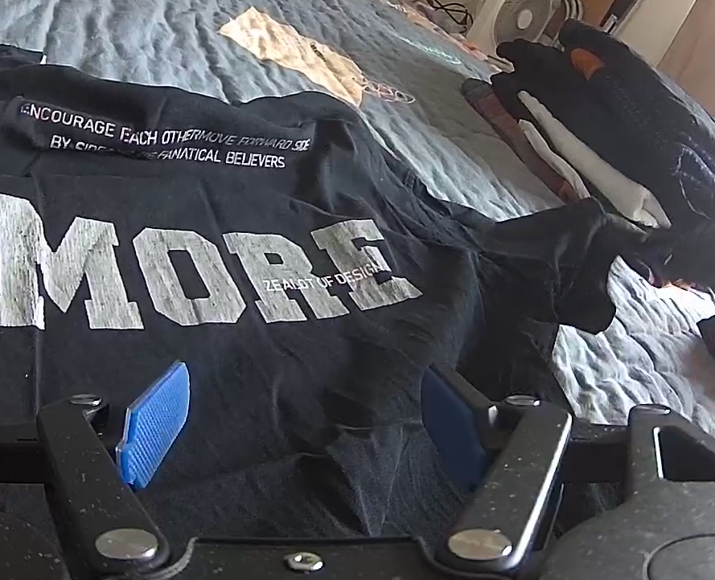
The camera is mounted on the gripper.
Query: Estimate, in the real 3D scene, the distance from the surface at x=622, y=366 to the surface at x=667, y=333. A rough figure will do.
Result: 15 centimeters
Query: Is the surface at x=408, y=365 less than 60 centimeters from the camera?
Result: yep
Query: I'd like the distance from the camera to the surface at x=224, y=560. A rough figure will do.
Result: 6 centimeters
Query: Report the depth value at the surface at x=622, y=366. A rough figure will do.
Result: 50 centimeters
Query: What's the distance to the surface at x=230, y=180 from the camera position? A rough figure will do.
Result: 39 centimeters
